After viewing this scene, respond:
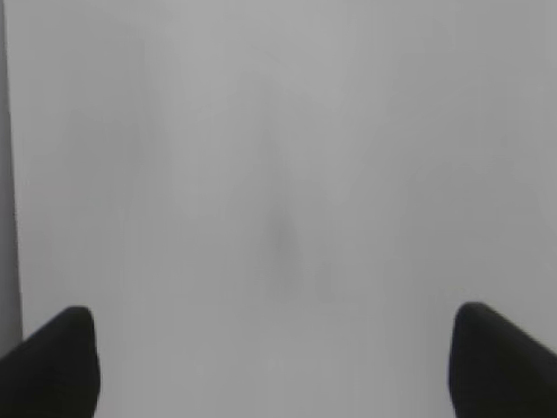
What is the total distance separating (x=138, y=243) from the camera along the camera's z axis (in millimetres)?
347

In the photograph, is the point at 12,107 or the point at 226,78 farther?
the point at 12,107

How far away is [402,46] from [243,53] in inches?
3.66

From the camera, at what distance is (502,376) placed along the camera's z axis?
99 mm

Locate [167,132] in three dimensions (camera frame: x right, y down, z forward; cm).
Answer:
(-6.9, -4.7, 34.1)

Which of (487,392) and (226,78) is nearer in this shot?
(487,392)

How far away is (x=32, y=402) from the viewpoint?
0.091 m

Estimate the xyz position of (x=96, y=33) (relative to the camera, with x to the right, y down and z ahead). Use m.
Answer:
(-0.126, -0.121, 0.377)

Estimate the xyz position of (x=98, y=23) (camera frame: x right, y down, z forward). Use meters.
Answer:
(-0.124, -0.128, 0.376)

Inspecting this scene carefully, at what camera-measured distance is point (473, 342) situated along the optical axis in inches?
4.28

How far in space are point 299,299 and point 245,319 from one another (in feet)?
0.116

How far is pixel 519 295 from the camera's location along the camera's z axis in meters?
0.241

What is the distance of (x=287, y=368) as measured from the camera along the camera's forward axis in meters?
0.292

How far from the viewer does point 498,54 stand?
0.817ft

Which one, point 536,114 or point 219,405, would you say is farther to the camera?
point 219,405

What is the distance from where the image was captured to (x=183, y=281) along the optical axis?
328 mm

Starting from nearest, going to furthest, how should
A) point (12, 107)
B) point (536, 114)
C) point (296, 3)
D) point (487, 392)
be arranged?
point (487, 392) < point (536, 114) < point (296, 3) < point (12, 107)

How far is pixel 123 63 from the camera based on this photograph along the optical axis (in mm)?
362

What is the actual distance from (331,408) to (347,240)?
0.271 ft

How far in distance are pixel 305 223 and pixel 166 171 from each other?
101mm

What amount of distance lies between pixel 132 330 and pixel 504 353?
0.283 metres

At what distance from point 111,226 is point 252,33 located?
0.503 ft

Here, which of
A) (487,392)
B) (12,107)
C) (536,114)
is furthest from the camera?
(12,107)
